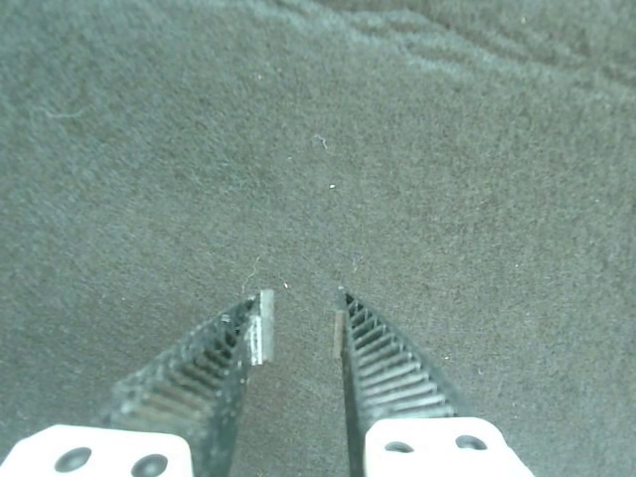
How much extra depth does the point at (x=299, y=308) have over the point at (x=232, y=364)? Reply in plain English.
The point at (x=299, y=308) is farther by 11.2 centimetres.
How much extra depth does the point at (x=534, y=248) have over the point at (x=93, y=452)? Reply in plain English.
The point at (x=534, y=248) is farther by 13.4 centimetres.
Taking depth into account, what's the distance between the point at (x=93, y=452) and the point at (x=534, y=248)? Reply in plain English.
approx 19.1 centimetres
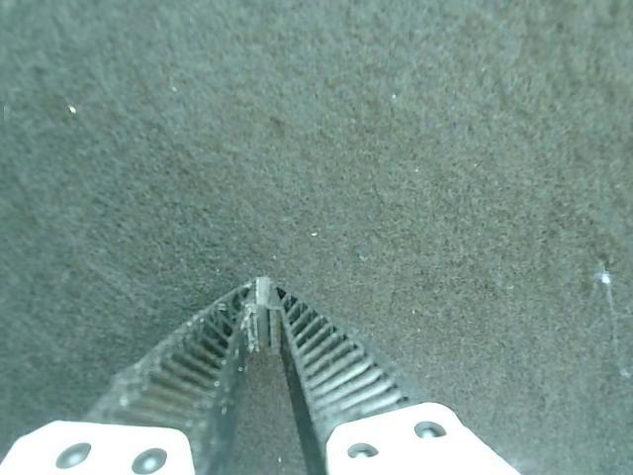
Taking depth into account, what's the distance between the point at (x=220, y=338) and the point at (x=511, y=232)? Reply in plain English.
approx 11.9 centimetres
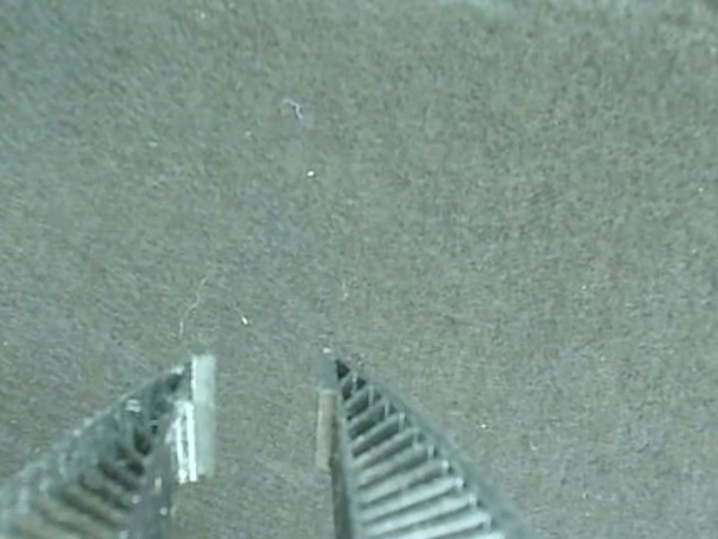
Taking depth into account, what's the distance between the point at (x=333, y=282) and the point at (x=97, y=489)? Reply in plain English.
approx 11.1 centimetres
